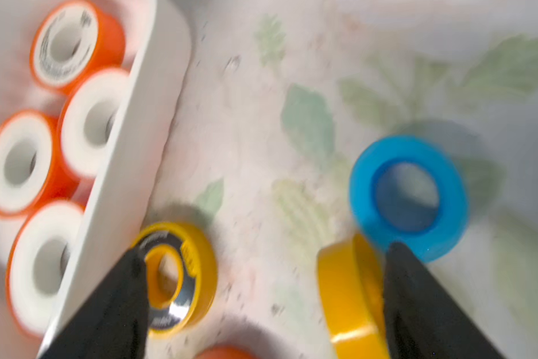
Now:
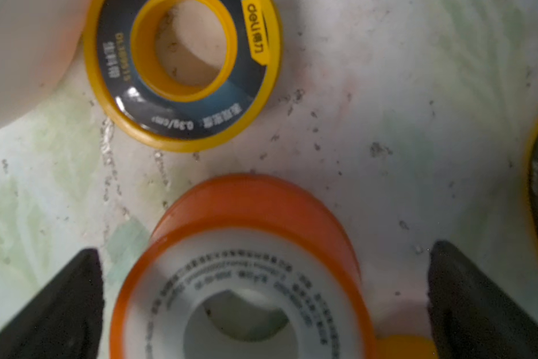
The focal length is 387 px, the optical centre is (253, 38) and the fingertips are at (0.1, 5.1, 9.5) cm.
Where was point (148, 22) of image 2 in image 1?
[148, 269]
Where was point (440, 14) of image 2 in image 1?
[284, 218]
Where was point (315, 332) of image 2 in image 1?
out of view
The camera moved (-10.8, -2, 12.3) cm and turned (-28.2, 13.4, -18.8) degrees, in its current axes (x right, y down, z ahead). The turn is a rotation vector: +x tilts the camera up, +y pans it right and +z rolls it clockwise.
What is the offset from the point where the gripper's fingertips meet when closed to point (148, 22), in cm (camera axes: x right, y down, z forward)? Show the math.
Same point in image 1: (148, 269)
Lens distortion: small
Corrected for the turn = (148, 269) rotated by (28.2, -13.4, 18.8) degrees = (25, 12)
Disparity in x = 25 - 148 = -123 px
Pixels from centre = 25 - 253 = -228 px
Depth = (focal length * move right - pixels from centre * move ahead) / disparity = (387 * (-10.8) - (-228) * 12.3) / (-123) = (-4179.6 - (-2804.4)) / (-123) = -1375.2 / (-123) = 11.2 cm
Right of the camera = (x - centre x) * depth / focal length = (148 - 253) * 11.2 / 387 = -3.0 cm
Down from the camera = (y - centre y) * depth / focal length = (22 - 38) * 11.2 / 387 = -0.5 cm
From the fingertips = (right, down, depth) - fingertips = (-3.0, -0.5, 11.2) - (0.1, 5.1, 9.5) = (-3.1, -5.6, 1.7) cm
Would closing now pinch that exact spot? no
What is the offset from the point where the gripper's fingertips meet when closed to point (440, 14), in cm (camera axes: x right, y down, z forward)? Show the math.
Same point in image 1: (284, 218)
Lens distortion: small
Corrected for the turn = (284, 218) rotated by (28.2, -13.4, 18.8) degrees = (169, 6)
Disparity in x = 169 - 440 = -271 px
Pixels from centre = 169 - 253 = -84 px
Depth = (focal length * move right - pixels from centre * move ahead) / disparity = (387 * (-10.8) - (-84) * 12.3) / (-271) = (-4179.6 - (-1033.2)) / (-271) = -3146.4 / (-271) = 11.6 cm
Right of the camera = (x - centre x) * depth / focal length = (440 - 253) * 11.6 / 387 = 5.6 cm
Down from the camera = (y - centre y) * depth / focal length = (14 - 38) * 11.6 / 387 = -0.7 cm
From the fingertips = (right, down, depth) - fingertips = (5.6, -0.7, 11.6) - (0.1, 5.1, 9.5) = (5.5, -5.8, 2.1) cm
Would closing now pinch that exact spot? no
